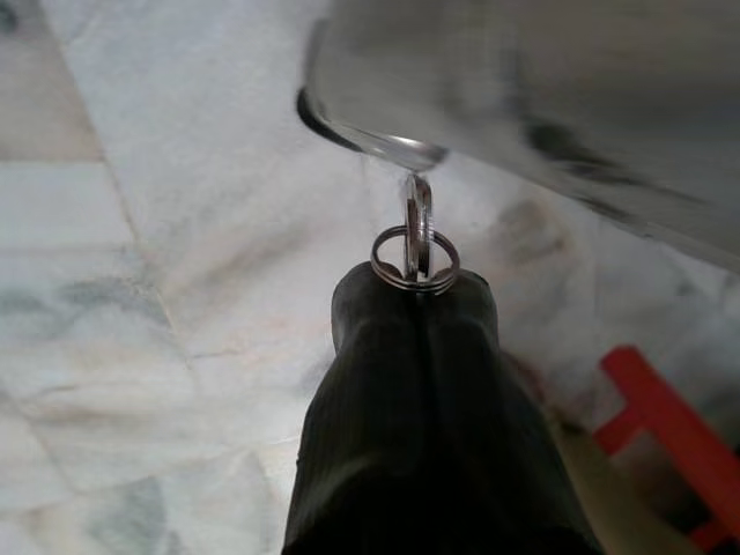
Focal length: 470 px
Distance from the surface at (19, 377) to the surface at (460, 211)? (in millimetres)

688 mm

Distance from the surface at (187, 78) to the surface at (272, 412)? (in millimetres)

496 mm

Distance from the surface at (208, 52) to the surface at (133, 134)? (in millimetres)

138 mm

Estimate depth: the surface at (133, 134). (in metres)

0.575 m

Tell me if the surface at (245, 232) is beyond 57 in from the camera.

no

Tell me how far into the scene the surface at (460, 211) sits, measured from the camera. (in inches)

25.7 in

